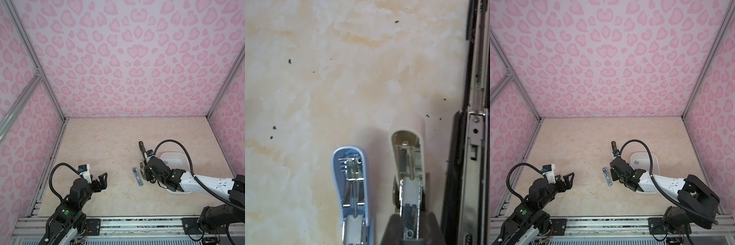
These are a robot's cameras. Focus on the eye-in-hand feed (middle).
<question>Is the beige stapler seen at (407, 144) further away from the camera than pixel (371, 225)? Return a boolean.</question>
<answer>false</answer>
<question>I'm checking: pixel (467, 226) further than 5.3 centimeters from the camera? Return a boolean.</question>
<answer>true</answer>
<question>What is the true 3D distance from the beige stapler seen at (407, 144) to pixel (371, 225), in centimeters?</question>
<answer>roughly 8.1 centimeters</answer>
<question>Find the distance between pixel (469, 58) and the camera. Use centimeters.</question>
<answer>roughly 16.1 centimeters</answer>
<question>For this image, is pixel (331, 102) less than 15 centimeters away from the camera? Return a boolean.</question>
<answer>false</answer>
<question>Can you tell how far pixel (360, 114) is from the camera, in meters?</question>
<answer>roughly 0.210 meters</answer>
